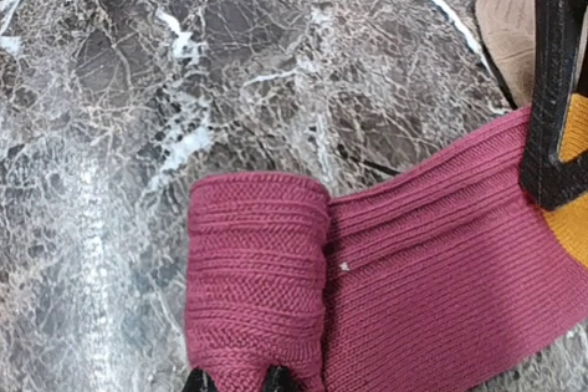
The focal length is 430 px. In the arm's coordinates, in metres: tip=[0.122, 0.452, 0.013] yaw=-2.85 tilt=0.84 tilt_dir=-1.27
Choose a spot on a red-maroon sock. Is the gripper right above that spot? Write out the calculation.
Red-maroon sock: pixel (436, 281)
Where the gripper would land: (240, 381)
Gap right in the picture ~ 0.057 m
Gap up in the picture ~ 0.025 m
Picture right, in the arm's axes = (cos(yaw), sin(yaw)) = (cos(-2.85), sin(-2.85)) = (-0.958, -0.287)
Picture up, in the arm's axes = (-sin(yaw), cos(yaw)) = (0.287, -0.958)
Move = gap right * picture right + gap up * picture up = 0.057 * (-0.958, -0.287) + 0.025 * (0.287, -0.958) = (-0.047, -0.040) m
Target = tip + move = (0.122, 0.452) + (-0.047, -0.040) = (0.075, 0.412) m
Distance to move = sqrt((-0.047)**2 + (-0.040)**2) = 0.062 m
Lined up (within 0.02 m)? 0.062 >= 0.02, so no
